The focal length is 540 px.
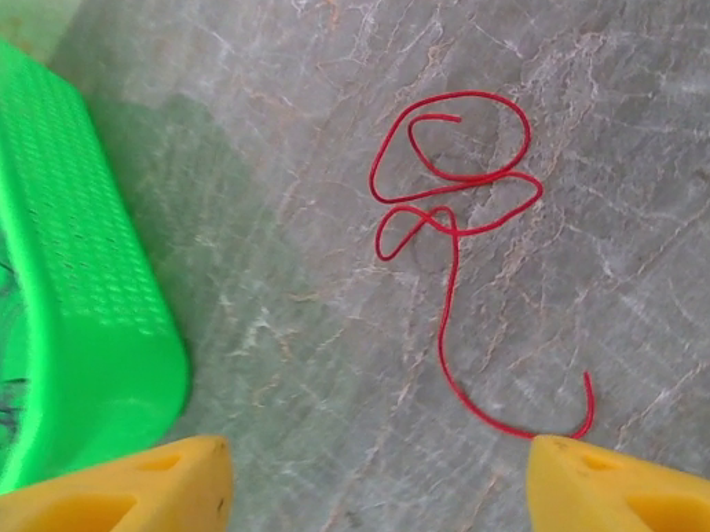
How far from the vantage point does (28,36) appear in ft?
1.519

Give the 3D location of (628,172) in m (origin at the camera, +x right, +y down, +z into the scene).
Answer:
(0.095, -0.033, 0.182)

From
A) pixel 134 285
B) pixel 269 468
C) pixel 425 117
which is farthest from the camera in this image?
pixel 134 285

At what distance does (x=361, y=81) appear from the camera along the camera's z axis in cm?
26.1

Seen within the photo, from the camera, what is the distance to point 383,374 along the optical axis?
0.228 m

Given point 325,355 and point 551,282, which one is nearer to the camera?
point 551,282

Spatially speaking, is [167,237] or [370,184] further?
[167,237]

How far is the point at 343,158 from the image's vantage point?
0.260 metres

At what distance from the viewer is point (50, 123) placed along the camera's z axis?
0.343 metres

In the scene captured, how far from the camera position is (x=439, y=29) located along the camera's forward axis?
0.239m

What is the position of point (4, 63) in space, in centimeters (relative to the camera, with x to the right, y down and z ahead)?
(-22.0, -12.7, 34.3)

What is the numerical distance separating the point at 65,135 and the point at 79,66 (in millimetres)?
130

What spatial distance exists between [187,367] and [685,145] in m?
0.254

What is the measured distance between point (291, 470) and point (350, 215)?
0.121 m

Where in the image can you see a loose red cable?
(454,202)

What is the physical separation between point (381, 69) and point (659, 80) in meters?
0.123

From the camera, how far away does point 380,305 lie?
234mm

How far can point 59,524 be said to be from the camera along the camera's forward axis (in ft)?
0.235
